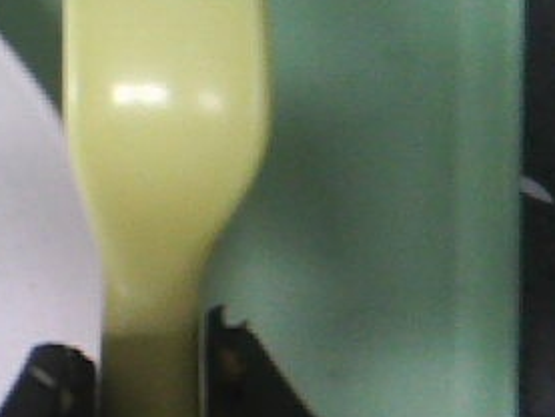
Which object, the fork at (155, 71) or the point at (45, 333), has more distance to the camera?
the point at (45, 333)
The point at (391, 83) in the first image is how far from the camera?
about 7.8 in
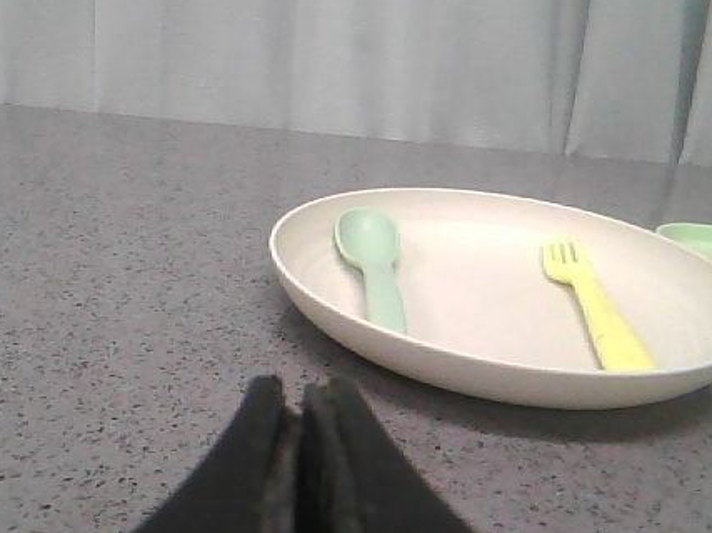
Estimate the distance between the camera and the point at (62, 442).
about 10.8 in
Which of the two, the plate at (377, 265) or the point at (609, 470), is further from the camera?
the plate at (377, 265)
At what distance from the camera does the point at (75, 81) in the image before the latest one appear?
about 4.5 in
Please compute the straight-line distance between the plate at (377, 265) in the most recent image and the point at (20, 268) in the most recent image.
about 7.1 in
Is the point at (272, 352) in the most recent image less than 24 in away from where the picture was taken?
yep
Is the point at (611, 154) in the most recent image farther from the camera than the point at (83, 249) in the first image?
yep
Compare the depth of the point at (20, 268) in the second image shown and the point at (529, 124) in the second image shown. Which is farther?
the point at (529, 124) in the second image shown
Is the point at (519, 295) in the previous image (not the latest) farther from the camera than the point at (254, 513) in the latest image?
yep
